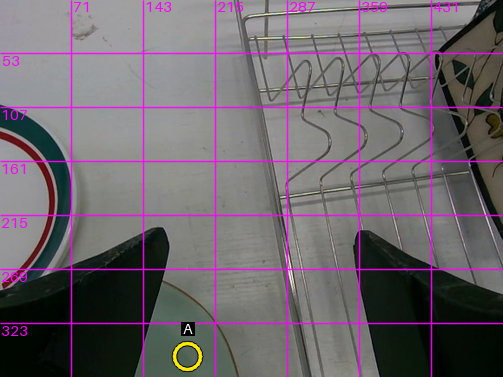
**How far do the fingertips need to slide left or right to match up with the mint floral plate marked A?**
6.1 cm left

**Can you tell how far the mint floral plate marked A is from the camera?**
roughly 26.6 cm

